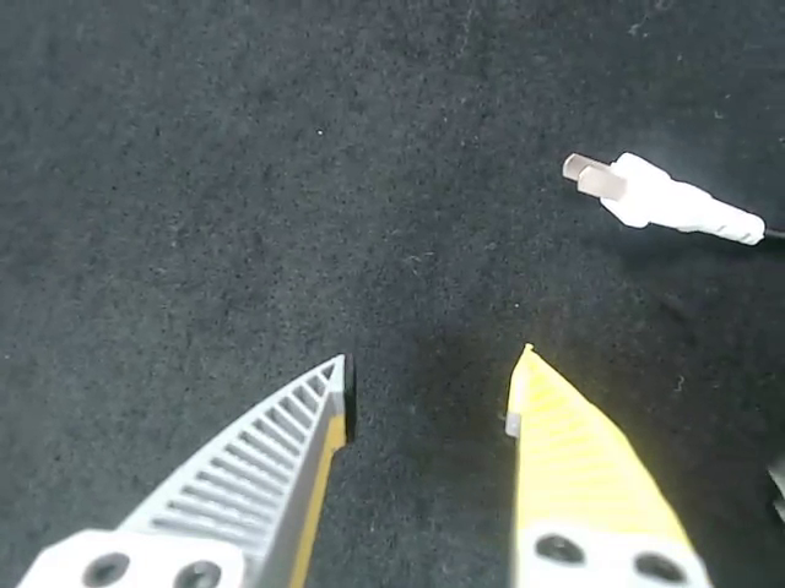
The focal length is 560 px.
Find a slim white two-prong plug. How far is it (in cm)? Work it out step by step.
Position in the image: (669, 206)
Edges: (567, 158), (735, 242)
Size in the image = √((735 - 567)² + (242 - 158)²) = 188 px
Actual size ≈ 5.1 cm
Distance from the camera = focal length × actual size / size in the image = 560 × 5.1 / 188 = 15.2 cm
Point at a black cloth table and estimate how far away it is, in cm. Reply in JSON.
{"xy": [185, 147], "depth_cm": 16.2}
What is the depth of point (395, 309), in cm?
15.6
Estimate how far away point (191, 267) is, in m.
0.160
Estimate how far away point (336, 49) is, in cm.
16.1
